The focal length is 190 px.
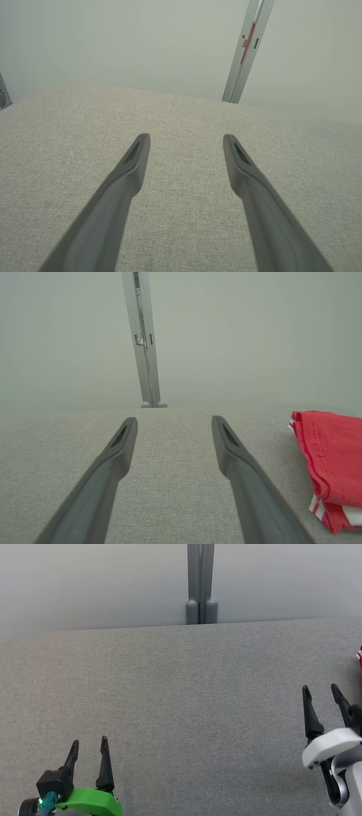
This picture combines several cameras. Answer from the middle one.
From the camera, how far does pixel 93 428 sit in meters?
0.374

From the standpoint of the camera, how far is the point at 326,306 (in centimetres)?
59.1

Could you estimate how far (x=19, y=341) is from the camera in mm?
660

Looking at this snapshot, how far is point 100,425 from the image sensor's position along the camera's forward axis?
38.8 centimetres

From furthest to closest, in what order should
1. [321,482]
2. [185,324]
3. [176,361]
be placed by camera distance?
[176,361] > [185,324] > [321,482]

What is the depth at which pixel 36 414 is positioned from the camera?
0.463 m

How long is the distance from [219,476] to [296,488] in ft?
0.319

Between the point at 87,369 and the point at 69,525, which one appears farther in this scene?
the point at 87,369

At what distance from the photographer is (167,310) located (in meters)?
0.610

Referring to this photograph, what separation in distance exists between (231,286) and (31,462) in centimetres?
67.8

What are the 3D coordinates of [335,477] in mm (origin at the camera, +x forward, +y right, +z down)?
(204, 163, 74)

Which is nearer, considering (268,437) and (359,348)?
(268,437)

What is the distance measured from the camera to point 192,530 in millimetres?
202

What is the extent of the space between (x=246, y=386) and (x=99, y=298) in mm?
607

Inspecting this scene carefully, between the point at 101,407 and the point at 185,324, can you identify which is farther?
the point at 101,407

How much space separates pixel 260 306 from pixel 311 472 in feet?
1.828

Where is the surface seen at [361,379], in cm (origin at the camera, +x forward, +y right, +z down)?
(69.8, 65.4, -10.2)

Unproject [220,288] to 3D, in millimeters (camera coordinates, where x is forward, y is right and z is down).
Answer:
(577, 121, -370)

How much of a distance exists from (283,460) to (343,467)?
7.7 centimetres

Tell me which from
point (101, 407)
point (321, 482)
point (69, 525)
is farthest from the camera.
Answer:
point (101, 407)

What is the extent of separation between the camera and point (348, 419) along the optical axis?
275 mm

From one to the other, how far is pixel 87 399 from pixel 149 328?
0.403 meters

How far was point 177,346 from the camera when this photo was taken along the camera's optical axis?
66.3 cm
